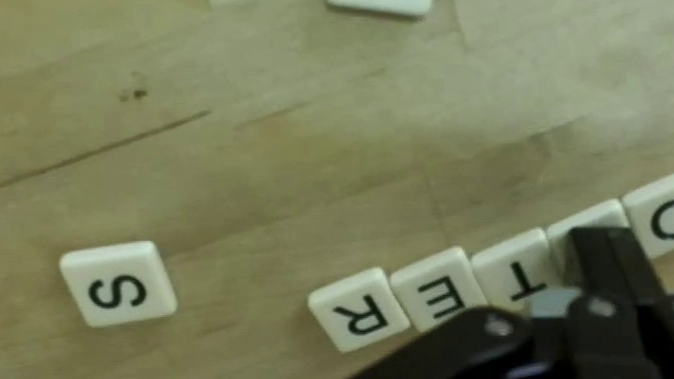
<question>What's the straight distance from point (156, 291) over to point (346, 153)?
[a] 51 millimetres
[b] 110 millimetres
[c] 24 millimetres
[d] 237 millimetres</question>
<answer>a</answer>
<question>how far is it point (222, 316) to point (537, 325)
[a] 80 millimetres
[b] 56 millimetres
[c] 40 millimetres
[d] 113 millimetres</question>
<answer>a</answer>
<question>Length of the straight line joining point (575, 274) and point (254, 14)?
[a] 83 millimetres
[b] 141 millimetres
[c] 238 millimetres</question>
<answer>a</answer>
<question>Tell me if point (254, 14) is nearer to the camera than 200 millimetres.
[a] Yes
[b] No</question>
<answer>a</answer>
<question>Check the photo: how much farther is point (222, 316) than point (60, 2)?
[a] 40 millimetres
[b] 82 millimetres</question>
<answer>a</answer>
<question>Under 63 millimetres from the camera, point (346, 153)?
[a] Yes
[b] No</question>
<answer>b</answer>
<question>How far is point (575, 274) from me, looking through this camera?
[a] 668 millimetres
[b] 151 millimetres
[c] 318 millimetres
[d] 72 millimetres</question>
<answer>b</answer>
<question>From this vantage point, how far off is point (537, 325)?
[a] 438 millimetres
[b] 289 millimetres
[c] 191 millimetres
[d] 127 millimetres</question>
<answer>d</answer>
